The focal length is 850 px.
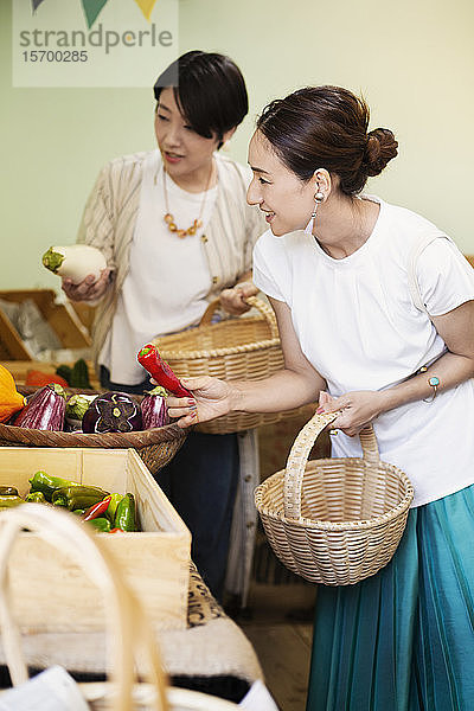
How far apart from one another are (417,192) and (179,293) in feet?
6.01

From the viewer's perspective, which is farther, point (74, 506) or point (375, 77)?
point (375, 77)

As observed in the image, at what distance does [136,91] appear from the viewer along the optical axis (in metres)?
4.54

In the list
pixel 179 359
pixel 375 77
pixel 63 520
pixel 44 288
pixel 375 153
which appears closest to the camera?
pixel 63 520

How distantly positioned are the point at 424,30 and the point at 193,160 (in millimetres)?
1913

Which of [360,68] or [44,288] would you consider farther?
[44,288]

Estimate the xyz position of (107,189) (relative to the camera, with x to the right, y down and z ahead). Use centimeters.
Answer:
(-39, -50, 252)

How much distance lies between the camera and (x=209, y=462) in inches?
104

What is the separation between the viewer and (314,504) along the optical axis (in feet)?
6.26

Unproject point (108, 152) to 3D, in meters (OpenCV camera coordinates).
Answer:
(-0.69, -1.10, 4.57)

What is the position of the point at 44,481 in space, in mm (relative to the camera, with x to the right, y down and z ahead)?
(-326, 213, 1431)

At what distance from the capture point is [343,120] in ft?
5.55

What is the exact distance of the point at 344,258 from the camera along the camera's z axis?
6.01 ft

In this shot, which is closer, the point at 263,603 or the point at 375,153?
the point at 375,153

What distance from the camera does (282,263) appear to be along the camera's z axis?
1.97 meters

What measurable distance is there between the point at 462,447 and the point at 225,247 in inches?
39.9

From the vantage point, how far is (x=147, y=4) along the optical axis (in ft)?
11.4

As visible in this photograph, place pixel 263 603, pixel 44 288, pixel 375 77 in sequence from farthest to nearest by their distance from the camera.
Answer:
1. pixel 44 288
2. pixel 375 77
3. pixel 263 603

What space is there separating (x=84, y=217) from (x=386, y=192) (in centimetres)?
182

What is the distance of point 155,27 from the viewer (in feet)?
11.6

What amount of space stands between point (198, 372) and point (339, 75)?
88.7 inches

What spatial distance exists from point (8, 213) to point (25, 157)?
362mm

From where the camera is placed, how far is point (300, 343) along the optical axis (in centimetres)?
195
